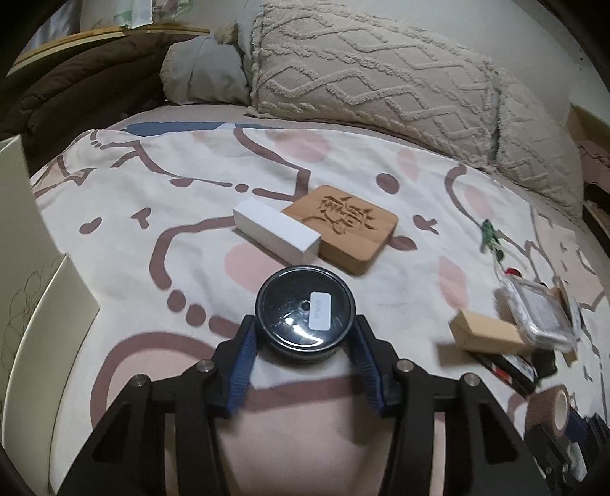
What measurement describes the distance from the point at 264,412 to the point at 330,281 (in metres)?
0.07

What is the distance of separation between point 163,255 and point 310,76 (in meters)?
0.48

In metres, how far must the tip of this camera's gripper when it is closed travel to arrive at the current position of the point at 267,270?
0.04

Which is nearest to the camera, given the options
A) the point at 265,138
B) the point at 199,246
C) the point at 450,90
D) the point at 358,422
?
the point at 358,422

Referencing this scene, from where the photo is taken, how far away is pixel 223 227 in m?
0.16

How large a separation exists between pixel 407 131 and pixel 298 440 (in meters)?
0.60

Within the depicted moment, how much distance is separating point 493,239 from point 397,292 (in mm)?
147

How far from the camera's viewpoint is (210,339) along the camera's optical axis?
0.352ft

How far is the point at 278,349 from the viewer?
0.320 ft

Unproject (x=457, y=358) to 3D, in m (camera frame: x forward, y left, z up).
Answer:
(0.105, -0.090, -0.056)

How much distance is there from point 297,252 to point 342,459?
11.4 cm

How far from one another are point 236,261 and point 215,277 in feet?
0.06

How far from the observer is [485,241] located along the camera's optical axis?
17.8cm

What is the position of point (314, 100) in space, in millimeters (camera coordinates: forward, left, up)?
(427, -27, 354)

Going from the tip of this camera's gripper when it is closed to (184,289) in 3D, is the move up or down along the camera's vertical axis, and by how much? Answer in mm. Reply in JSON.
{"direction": "up", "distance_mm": 19}

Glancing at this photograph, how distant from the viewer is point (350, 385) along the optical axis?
9.9cm

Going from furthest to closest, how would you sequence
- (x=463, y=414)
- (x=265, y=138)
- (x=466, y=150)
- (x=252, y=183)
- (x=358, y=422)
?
(x=466, y=150)
(x=265, y=138)
(x=252, y=183)
(x=358, y=422)
(x=463, y=414)

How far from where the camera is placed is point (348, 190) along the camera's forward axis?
208 mm

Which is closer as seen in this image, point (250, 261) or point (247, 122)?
point (250, 261)

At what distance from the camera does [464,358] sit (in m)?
0.10

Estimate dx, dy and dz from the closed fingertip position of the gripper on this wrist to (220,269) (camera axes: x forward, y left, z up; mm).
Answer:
(8, 50, 30)

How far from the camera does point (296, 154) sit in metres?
0.23

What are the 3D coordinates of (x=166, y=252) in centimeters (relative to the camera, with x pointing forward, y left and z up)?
(14.0, 9.3, 0.6)

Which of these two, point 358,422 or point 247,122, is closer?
point 358,422

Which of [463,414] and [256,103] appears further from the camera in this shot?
[256,103]

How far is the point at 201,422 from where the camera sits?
50mm

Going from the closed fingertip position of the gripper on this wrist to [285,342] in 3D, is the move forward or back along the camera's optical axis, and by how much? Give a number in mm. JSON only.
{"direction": "back", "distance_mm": 34}
